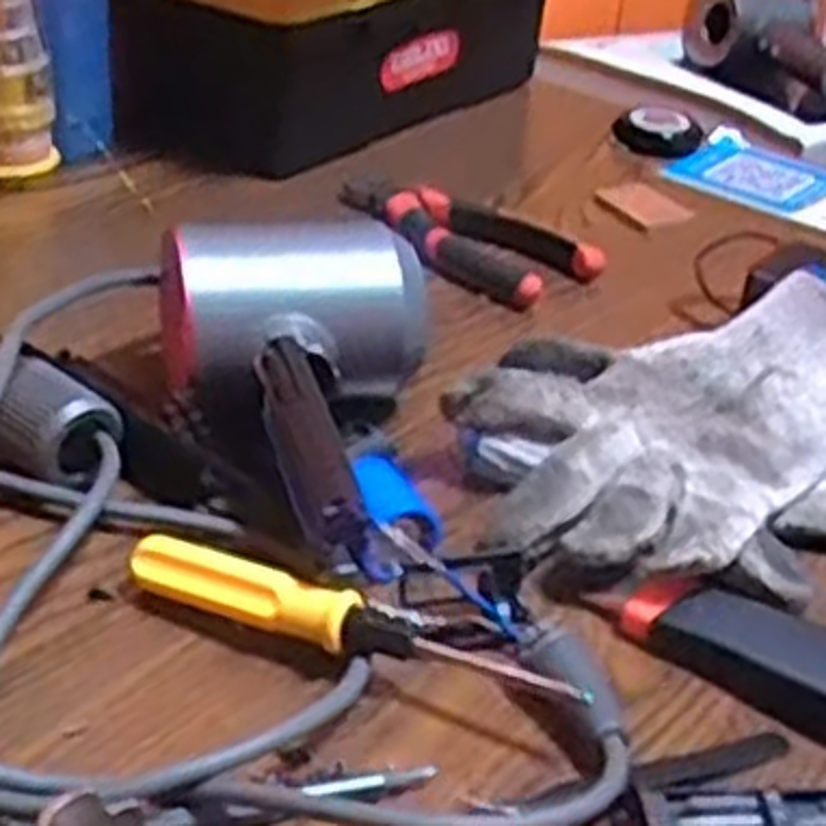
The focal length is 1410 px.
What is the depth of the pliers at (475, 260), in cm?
74.3
